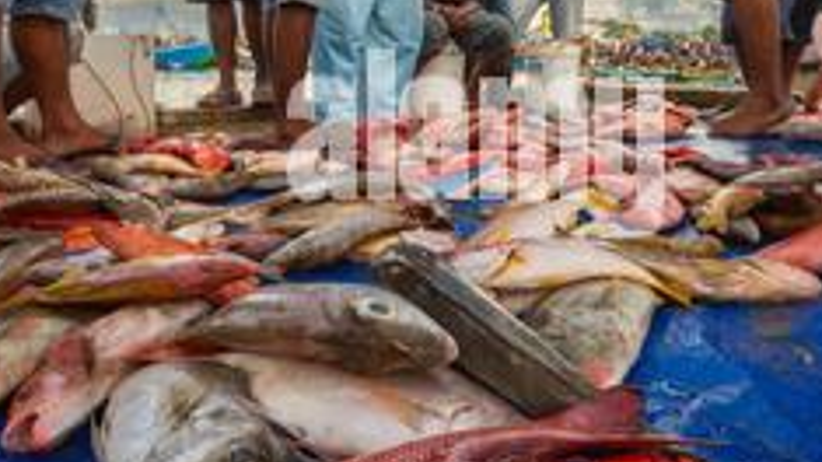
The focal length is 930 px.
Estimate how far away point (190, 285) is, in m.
1.004
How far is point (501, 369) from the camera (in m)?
0.830
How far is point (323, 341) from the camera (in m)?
0.860
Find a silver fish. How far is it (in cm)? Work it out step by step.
Position in the image: (365, 404)
Edges: (250, 393), (515, 418)
Apparent span = √((515 - 250)² + (418 - 393)²) = 266 px
Real span ≈ 23.2 cm
Distance from the camera = focal length · real span / apparent span = 930 · 23.2 / 266 = 81.1 cm
